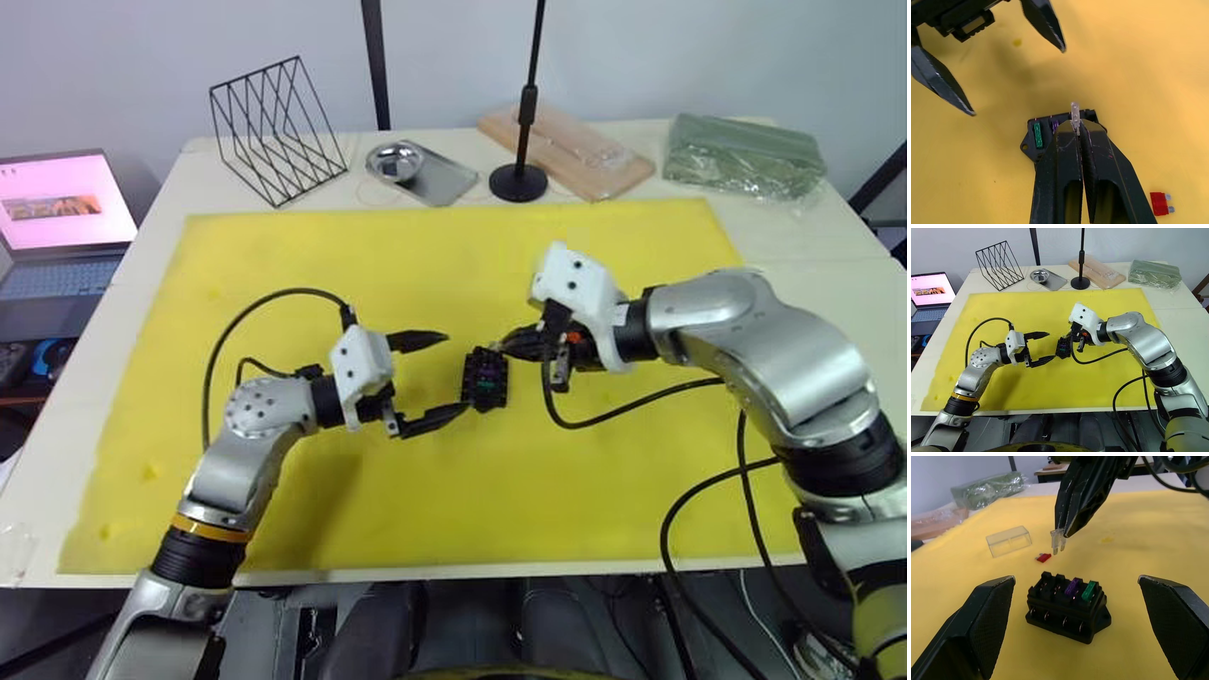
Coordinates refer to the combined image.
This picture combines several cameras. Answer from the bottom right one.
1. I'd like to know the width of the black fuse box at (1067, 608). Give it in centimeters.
Around 5.0 centimeters, I'd say.
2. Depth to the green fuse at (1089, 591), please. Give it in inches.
The depth is 5.9 inches.
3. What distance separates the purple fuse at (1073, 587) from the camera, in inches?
It's roughly 6.1 inches from the lens.
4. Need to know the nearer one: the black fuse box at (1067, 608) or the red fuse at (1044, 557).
The black fuse box, it seems.
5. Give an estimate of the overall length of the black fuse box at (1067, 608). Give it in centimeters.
7.5 centimeters.
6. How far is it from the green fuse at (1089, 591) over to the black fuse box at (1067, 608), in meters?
Roughly 0.023 meters in a straight line.
